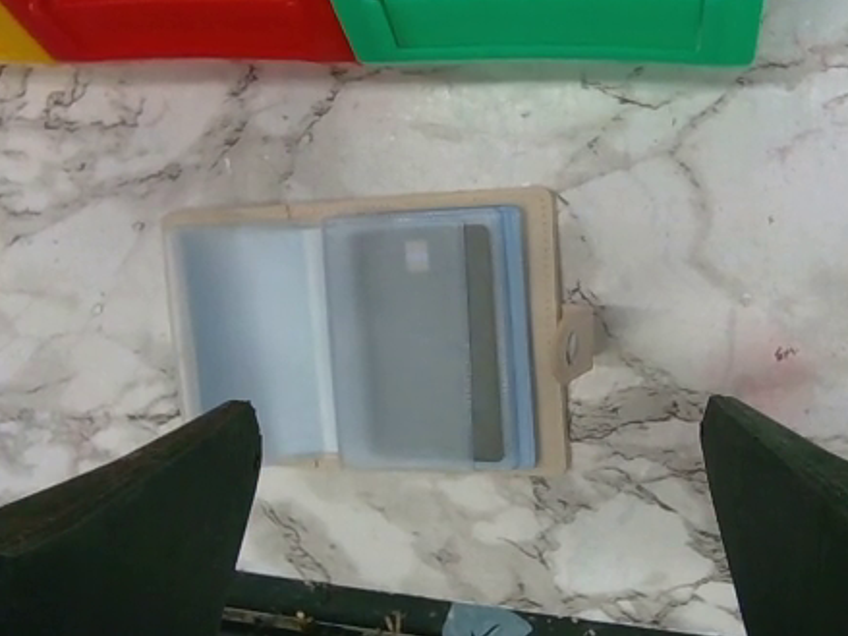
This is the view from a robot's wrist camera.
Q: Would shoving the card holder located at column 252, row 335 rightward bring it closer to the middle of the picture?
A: yes
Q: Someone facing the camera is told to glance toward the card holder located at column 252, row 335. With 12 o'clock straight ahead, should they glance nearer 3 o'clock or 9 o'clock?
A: 3 o'clock
